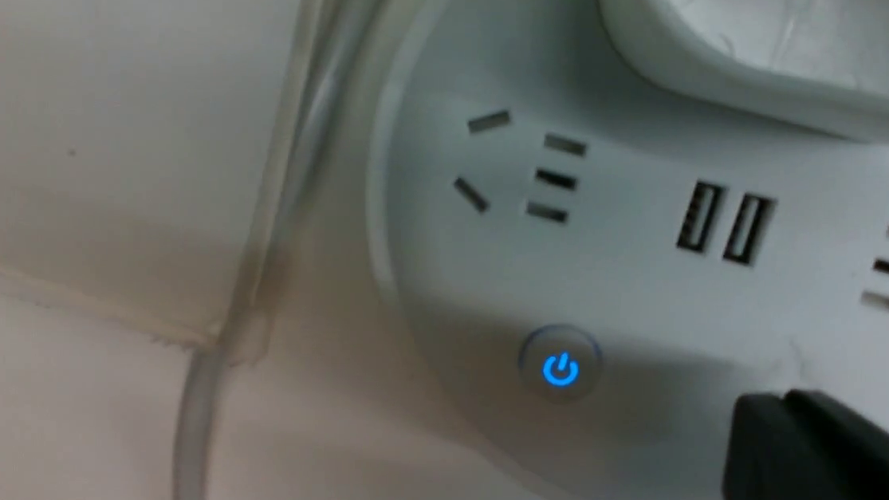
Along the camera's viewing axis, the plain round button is 13.5 cm out.
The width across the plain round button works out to 1.6 cm.
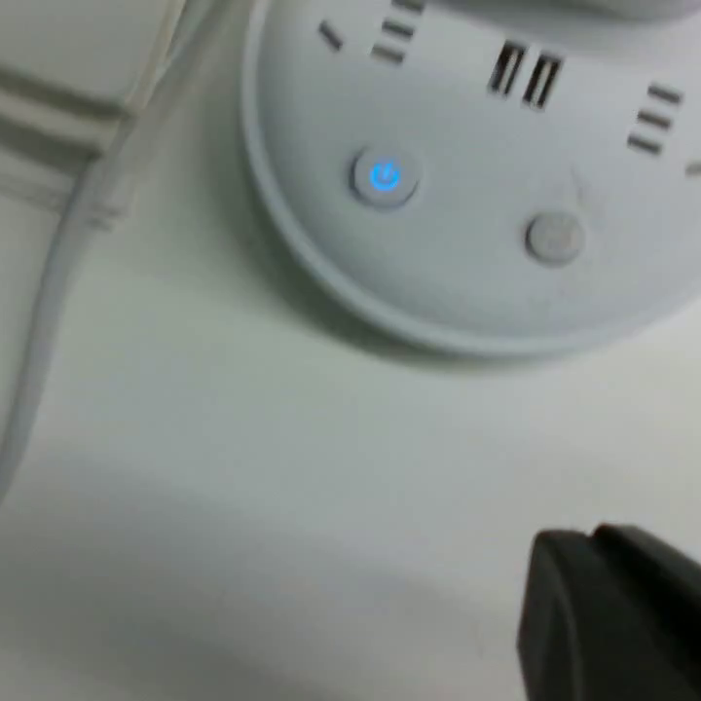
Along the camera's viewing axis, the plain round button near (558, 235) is 20.9 cm out.
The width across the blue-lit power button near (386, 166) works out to 1.6 cm.
